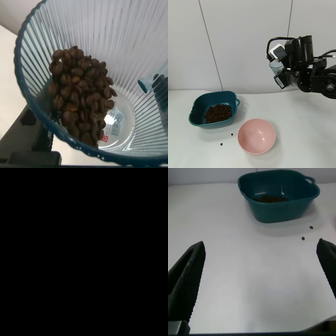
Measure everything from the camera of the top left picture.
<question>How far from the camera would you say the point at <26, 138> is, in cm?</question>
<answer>7.3 centimetres.</answer>
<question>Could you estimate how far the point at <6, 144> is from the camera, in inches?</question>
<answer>2.8 inches.</answer>
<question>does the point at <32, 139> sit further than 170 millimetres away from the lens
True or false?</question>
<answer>False.</answer>
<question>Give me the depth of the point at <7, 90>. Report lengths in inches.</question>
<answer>12.7 inches.</answer>
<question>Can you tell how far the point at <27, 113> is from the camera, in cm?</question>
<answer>8.6 centimetres.</answer>
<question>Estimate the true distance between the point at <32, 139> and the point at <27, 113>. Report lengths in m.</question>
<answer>0.018 metres.</answer>
